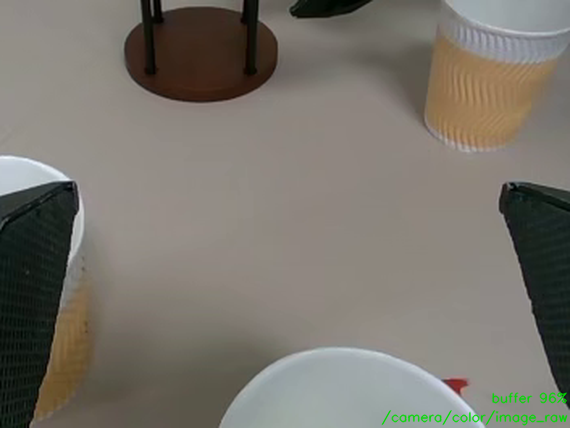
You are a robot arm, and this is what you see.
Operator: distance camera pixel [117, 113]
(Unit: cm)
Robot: 38.3 cm.
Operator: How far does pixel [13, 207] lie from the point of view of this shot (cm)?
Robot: 8.1 cm.
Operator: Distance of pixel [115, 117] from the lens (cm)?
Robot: 38.1 cm.
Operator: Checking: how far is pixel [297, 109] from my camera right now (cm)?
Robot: 39.3 cm.
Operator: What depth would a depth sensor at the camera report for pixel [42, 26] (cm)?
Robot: 44.3 cm.
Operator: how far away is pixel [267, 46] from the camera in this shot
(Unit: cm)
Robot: 42.7 cm.
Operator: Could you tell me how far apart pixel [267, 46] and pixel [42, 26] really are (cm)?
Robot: 16.8 cm.
